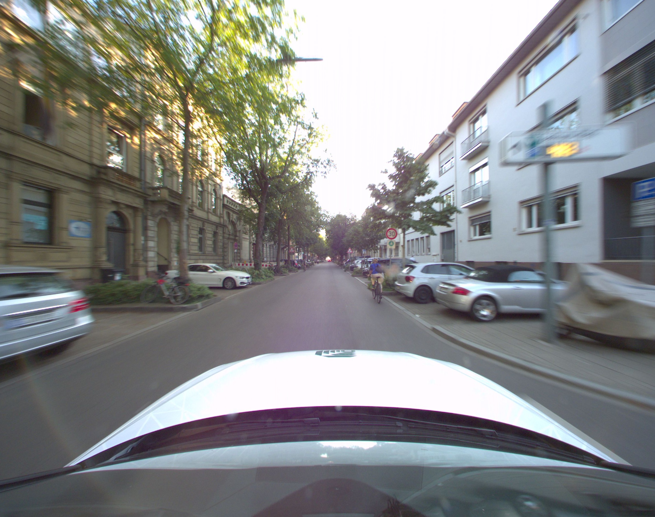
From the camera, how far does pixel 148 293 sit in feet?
26.7

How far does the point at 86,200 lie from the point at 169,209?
505 centimetres

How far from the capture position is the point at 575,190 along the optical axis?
9080 millimetres

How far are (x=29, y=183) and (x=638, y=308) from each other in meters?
16.9

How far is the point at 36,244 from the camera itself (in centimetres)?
909

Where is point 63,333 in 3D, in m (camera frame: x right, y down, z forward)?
(-4.04, 1.13, 3.68)

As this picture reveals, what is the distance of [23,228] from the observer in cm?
871

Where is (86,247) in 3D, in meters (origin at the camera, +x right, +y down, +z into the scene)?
(-10.98, -0.43, 10.94)

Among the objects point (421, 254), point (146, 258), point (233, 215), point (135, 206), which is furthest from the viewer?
point (233, 215)

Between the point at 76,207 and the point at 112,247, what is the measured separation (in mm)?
2513

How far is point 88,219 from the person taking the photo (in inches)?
429

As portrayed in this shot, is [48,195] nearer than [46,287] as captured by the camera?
No

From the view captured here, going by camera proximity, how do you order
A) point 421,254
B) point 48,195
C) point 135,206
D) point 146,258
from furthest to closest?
point 421,254 > point 146,258 > point 135,206 > point 48,195

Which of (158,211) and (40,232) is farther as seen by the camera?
(158,211)

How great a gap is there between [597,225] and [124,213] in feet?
67.5

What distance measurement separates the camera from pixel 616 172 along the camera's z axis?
7.70 metres

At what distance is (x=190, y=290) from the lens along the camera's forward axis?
8315 millimetres

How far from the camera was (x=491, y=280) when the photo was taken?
20.6ft

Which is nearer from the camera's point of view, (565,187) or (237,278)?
(565,187)

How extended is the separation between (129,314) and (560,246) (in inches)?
598

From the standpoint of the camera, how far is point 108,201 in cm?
1161

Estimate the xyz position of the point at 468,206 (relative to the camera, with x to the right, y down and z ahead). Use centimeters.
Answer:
(843, -308, 1512)

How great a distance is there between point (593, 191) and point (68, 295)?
14.1 m
